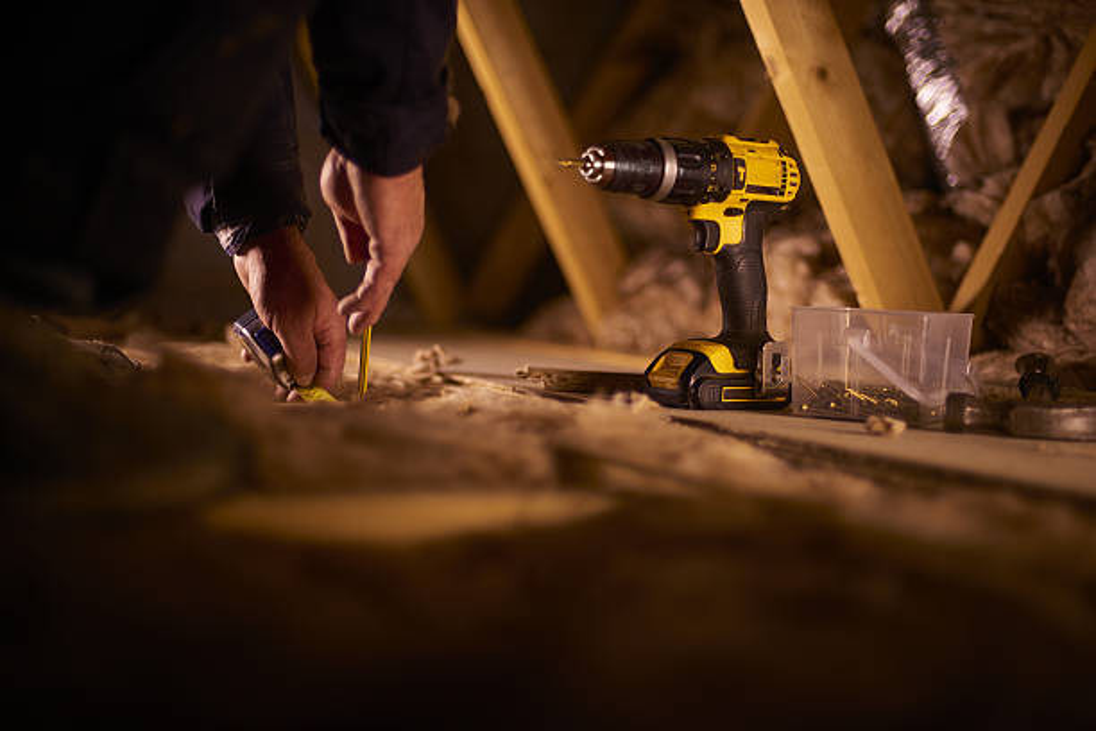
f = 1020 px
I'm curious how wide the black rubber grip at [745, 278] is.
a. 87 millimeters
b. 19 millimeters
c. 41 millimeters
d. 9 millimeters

c

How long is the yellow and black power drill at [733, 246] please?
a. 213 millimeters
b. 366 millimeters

a

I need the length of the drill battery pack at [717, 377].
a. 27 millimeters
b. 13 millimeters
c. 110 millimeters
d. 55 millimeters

c

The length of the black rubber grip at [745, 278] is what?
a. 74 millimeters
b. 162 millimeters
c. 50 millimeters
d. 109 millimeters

d

